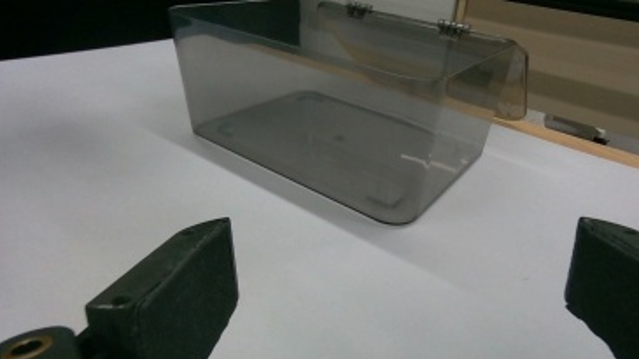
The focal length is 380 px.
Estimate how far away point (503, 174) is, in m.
0.33
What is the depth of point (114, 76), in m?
0.44
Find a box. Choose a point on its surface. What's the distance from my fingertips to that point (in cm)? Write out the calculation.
Where the fingertips would meet: at (398, 232), depth: about 11.2 cm
Box: at (349, 112), depth: about 22.3 cm
Forward = object depth - fingertip depth = 22.3 - 11.2 = 11.1 cm
Right of the fingertips: about -2.0 cm
Down from the fingertips: about -6.3 cm
Straight-line distance = sqrt(forward^2 + right^2 + down^2) = sqrt(11.1^2 + (-2.0)^2 + (-6.3)^2) = 12.9 cm
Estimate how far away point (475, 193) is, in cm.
29.9
